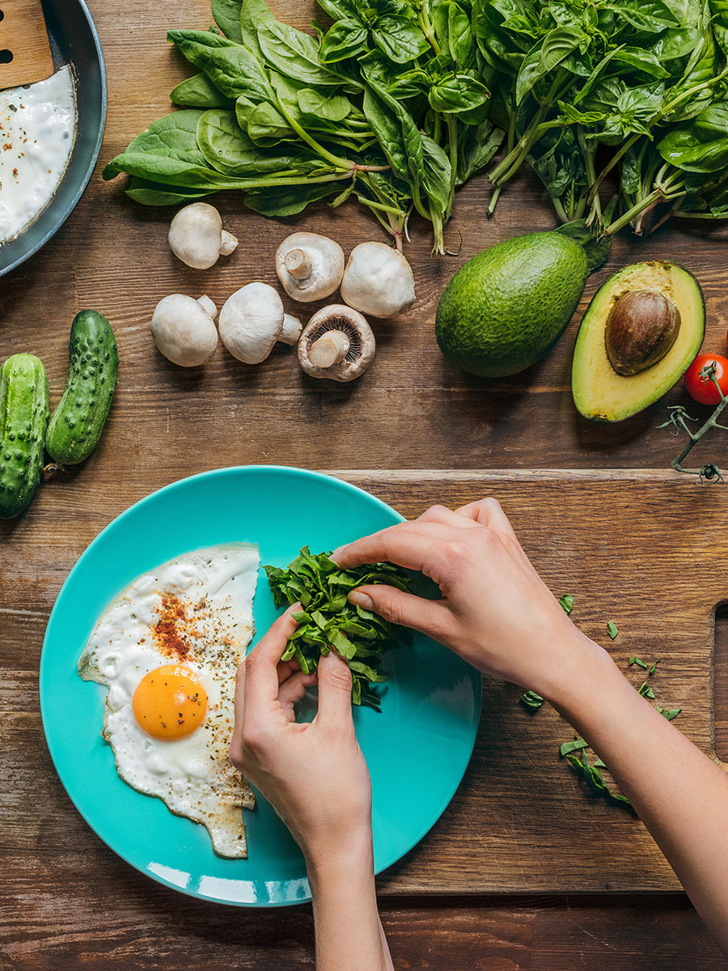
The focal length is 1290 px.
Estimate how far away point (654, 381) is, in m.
0.78
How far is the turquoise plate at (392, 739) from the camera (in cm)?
76.9
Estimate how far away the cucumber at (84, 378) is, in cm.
78.5
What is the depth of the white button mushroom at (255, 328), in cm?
78.2
